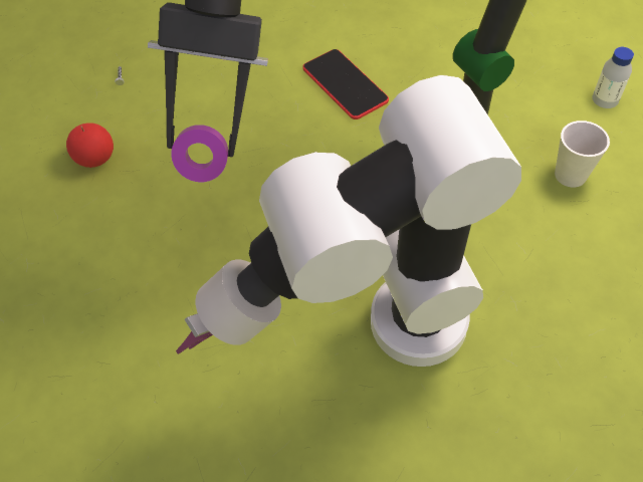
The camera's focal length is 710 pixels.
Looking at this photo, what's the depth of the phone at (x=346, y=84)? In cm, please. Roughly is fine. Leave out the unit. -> 123
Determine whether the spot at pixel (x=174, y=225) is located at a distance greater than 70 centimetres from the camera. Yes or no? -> yes
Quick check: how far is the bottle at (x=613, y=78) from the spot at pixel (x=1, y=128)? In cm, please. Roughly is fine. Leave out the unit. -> 101
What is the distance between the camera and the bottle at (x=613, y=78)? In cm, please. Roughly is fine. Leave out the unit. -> 113
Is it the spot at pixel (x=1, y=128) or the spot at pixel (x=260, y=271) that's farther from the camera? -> spot at pixel (x=1, y=128)
